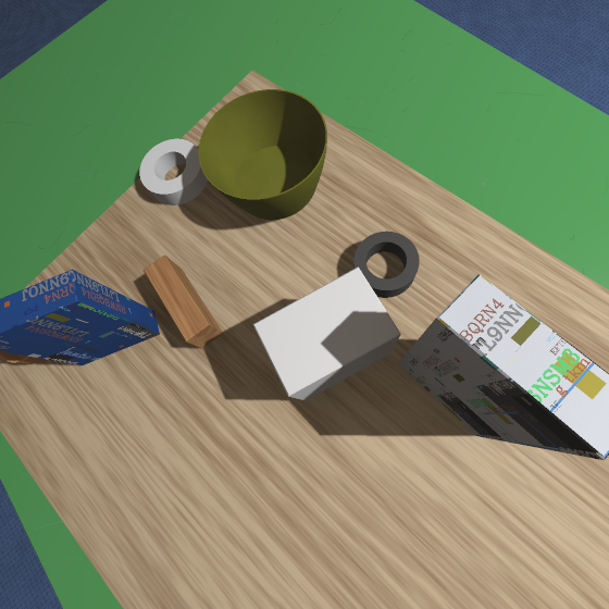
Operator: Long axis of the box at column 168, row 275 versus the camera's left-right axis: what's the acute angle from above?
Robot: 55°
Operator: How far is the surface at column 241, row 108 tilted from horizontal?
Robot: 80°
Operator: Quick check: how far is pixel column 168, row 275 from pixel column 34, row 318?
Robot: 4 inches
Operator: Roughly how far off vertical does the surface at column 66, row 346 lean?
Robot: 0°
